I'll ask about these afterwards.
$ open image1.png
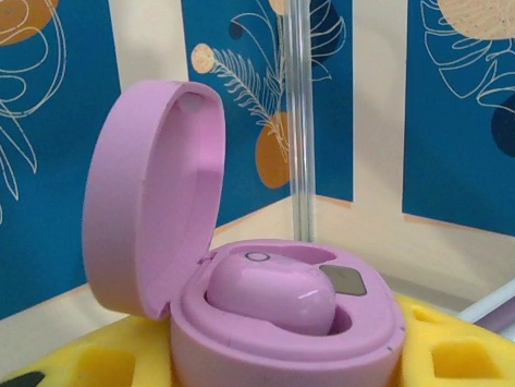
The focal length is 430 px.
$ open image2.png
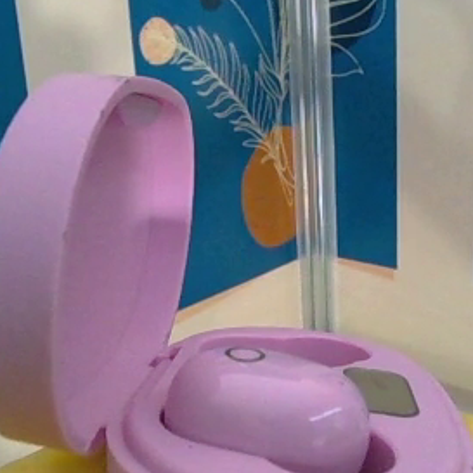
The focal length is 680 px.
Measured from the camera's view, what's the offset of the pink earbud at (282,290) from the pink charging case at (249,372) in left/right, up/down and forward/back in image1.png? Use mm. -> 4 mm right, then 8 mm up, then 8 mm forward
